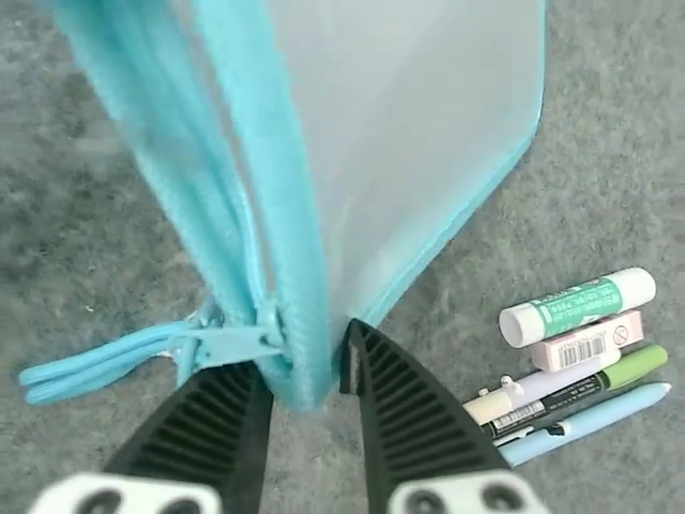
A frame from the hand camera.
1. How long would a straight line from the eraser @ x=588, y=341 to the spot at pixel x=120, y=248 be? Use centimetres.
22.6 cm
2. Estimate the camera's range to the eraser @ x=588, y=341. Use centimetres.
24.8 cm
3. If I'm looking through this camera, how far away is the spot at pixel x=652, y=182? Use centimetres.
26.4 cm
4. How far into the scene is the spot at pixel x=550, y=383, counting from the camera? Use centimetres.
24.8 cm
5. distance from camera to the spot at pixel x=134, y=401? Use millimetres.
200 mm
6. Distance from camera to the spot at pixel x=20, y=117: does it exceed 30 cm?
No
